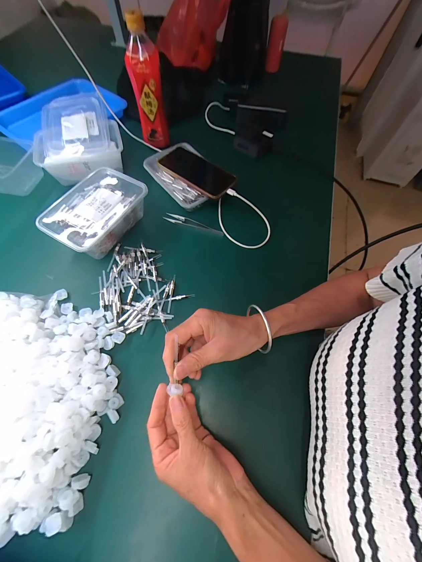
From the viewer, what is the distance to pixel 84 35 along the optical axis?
3.287ft

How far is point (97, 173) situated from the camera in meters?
0.440

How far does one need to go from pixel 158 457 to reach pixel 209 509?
0.218 feet

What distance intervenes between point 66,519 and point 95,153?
57.5cm

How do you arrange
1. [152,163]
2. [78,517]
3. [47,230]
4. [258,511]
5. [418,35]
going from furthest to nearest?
[418,35] > [152,163] > [47,230] > [78,517] > [258,511]

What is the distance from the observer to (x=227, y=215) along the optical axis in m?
0.478

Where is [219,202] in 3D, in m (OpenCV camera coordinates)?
(0.018, -0.160, 0.463)

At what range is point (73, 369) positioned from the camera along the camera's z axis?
0.307 meters

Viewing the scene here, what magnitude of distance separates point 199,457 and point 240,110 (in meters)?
0.743

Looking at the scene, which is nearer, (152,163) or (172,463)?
(172,463)

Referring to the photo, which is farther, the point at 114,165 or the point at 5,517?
the point at 114,165

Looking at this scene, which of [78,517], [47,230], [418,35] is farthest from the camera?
[418,35]

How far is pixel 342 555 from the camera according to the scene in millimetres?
186

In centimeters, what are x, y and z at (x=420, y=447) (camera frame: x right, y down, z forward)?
(14.8, 11.8, 16.2)

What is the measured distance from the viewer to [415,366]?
18.1 centimetres

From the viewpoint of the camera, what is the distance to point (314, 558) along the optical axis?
0.230 meters

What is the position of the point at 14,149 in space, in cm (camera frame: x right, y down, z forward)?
(-45.2, -30.3, 52.5)

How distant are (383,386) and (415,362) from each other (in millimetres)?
33

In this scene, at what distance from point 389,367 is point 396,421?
0.041 meters

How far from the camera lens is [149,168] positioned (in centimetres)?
49.6

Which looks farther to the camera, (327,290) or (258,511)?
(327,290)

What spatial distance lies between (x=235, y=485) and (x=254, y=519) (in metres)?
0.030

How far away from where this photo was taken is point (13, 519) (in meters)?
0.250
